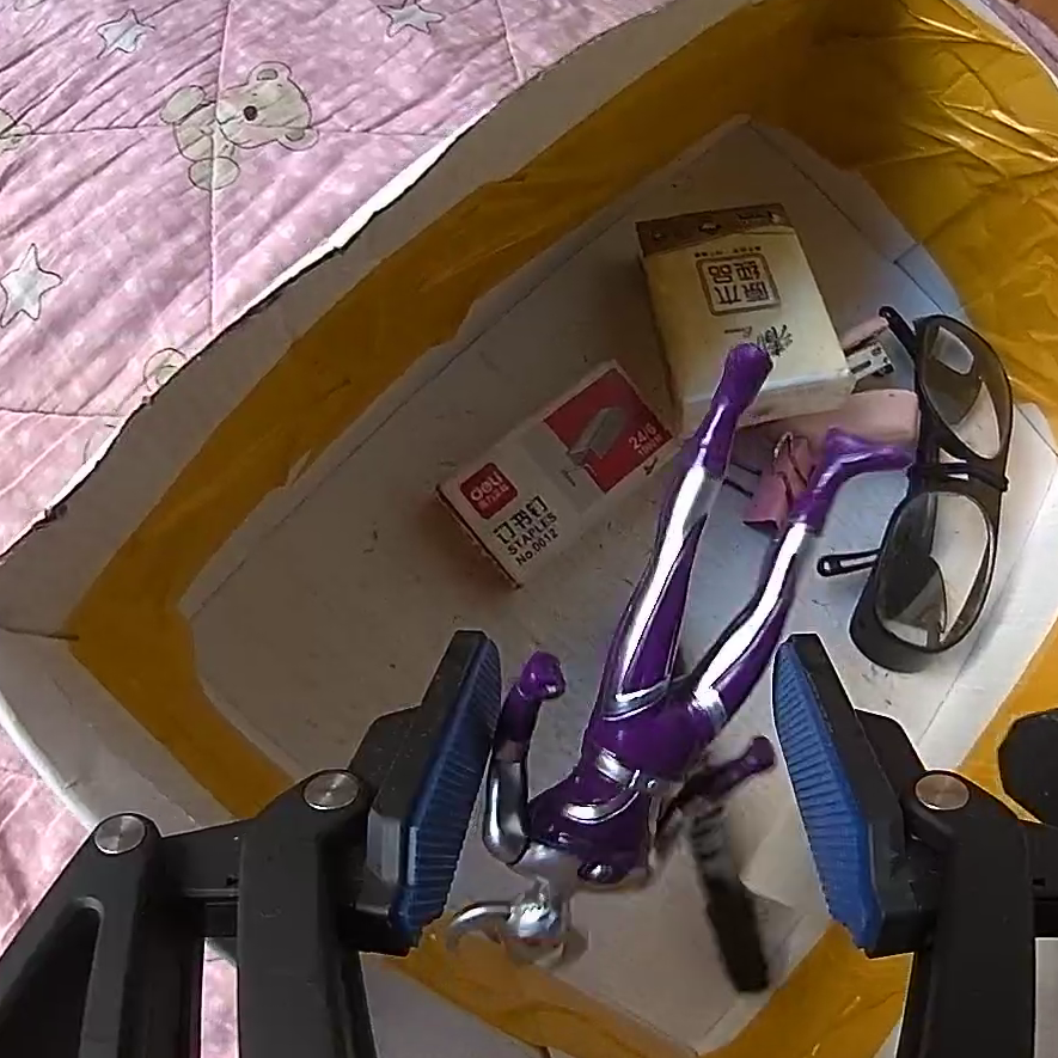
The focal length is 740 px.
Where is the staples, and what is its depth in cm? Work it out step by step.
Location: (558, 476)
Edges: (475, 540), (648, 404)
Apparent size = sqrt((648 - 475)^2 + (540 - 404)^2) = 220 px
Real size ≈ 6.8 cm
Distance = focal length * real size / apparent size = 740 * 6.8 / 220 = 22.9 cm
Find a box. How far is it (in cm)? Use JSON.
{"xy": [397, 213], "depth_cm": 11.8}
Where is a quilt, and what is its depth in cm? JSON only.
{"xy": [38, 189], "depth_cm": 19.3}
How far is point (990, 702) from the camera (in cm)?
23.9
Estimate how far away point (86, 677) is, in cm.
10.5
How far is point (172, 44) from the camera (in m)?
0.223
